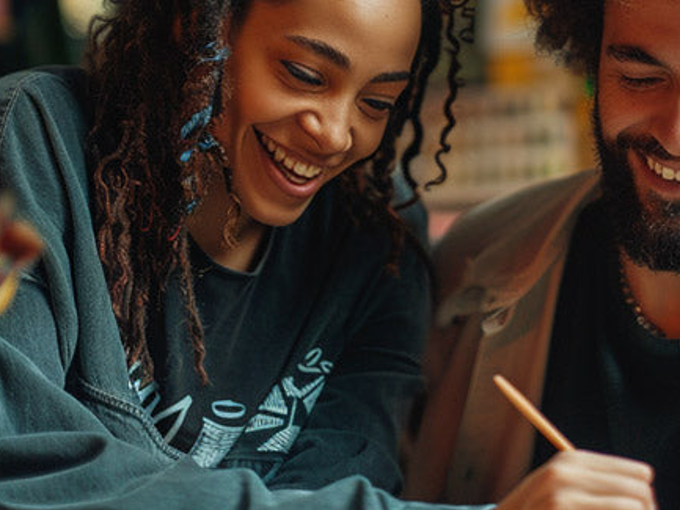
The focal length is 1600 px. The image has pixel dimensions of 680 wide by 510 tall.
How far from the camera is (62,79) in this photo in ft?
5.35

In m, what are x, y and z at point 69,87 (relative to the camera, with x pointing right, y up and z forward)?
(-0.27, 0.17, 1.63)

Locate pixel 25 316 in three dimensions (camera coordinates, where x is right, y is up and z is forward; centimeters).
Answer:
(-26, -5, 137)

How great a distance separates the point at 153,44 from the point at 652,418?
26.8 inches

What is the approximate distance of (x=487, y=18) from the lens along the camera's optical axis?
407 cm

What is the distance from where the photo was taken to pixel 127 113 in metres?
1.62

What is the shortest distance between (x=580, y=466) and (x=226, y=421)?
558 millimetres

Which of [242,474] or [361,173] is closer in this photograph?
[242,474]

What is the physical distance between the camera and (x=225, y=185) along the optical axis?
1681 mm

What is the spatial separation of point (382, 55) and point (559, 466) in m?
0.59

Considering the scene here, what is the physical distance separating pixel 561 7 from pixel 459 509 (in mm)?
962

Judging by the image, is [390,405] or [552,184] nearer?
[390,405]

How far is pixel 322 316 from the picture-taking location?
5.61 ft

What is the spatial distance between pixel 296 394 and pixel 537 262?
1.23ft

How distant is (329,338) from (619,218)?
366 millimetres

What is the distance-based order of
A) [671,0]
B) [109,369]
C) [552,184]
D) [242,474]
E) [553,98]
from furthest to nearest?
[553,98] > [552,184] > [671,0] > [109,369] > [242,474]

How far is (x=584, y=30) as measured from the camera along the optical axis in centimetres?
197

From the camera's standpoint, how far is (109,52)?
1673mm

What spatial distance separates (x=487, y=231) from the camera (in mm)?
2010

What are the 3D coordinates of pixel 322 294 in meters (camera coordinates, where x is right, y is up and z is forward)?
(-0.02, -0.04, 1.73)

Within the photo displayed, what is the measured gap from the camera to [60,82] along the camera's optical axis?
1614mm

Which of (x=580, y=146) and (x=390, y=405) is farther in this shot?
(x=580, y=146)

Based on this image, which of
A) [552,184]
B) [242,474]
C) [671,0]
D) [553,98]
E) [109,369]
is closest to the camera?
[242,474]
